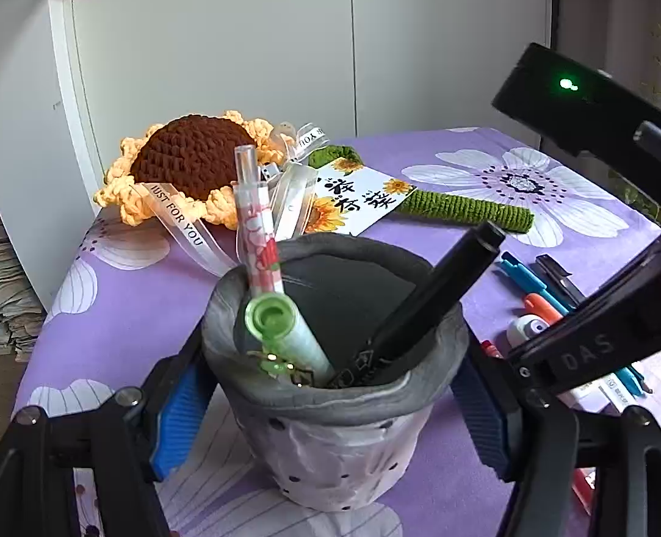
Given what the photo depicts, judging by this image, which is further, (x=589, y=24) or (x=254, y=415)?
(x=589, y=24)

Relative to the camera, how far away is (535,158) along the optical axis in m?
0.44

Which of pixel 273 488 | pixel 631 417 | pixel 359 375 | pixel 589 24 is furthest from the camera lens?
pixel 589 24

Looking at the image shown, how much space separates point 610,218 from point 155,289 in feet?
1.41

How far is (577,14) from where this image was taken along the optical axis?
61.2cm

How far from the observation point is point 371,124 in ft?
2.35

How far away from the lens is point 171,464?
0.07 meters

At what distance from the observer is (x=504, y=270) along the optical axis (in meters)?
0.25

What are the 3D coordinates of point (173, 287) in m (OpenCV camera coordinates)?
(-0.117, 0.016, 0.262)

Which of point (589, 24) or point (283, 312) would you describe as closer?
point (283, 312)

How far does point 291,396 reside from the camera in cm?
7.8

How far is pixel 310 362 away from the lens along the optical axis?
0.10m

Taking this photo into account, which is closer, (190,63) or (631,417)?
(631,417)

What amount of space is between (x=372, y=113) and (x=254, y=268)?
68.6cm

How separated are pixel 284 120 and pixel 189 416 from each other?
0.66 m

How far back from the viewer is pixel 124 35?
48.1cm

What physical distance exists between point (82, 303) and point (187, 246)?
0.325ft

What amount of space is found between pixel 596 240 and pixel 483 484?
25.5cm

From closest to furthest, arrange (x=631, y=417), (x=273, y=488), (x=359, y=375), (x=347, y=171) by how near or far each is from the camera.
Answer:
(x=631, y=417)
(x=359, y=375)
(x=273, y=488)
(x=347, y=171)

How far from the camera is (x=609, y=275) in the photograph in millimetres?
240

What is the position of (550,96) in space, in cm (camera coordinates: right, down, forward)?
(7.0, -5.2, 9.4)

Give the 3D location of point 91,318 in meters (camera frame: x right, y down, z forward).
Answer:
(-0.174, 0.041, 0.232)

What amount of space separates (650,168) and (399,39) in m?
0.69
